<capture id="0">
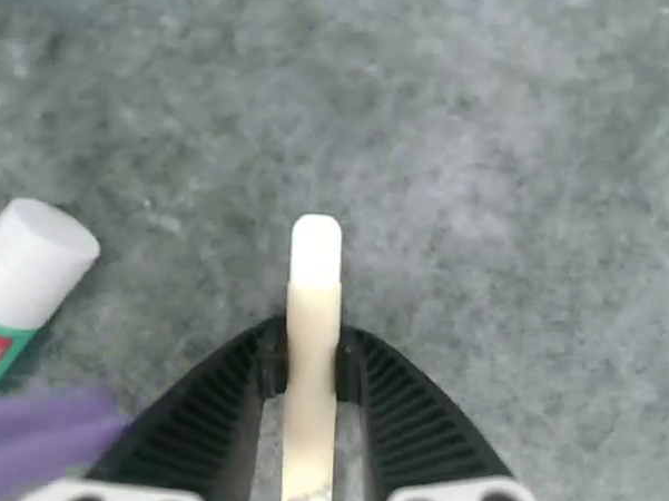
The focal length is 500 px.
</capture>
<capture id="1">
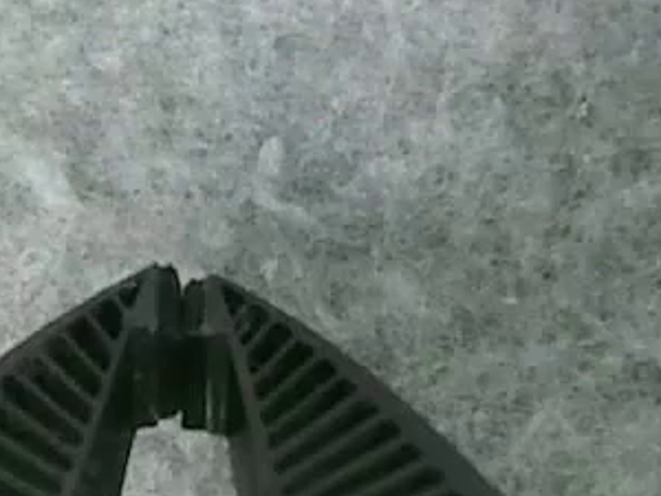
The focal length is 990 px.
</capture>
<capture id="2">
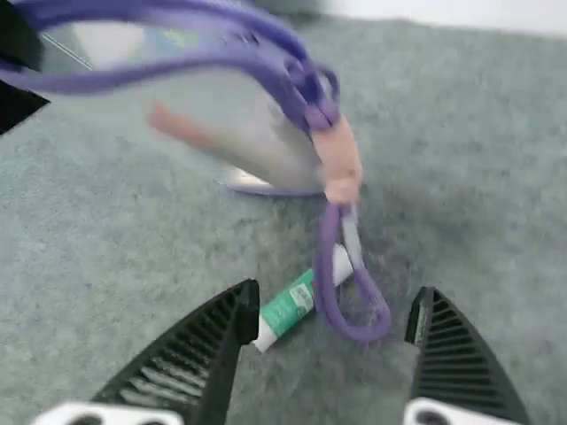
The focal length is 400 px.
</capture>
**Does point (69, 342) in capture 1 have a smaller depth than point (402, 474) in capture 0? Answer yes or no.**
no

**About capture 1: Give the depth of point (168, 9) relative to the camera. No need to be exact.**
about 139 mm

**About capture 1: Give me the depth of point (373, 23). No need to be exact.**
about 140 mm

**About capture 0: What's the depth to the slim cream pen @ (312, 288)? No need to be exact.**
about 119 mm

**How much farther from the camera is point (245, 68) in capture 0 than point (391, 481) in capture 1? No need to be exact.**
24 mm

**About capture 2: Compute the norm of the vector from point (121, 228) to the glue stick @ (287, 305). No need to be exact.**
about 184 mm

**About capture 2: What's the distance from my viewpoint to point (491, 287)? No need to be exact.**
about 236 mm

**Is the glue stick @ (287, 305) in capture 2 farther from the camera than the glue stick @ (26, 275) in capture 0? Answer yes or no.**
yes

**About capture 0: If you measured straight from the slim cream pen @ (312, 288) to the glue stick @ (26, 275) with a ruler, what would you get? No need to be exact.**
about 61 mm

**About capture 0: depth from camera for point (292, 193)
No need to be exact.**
about 120 mm

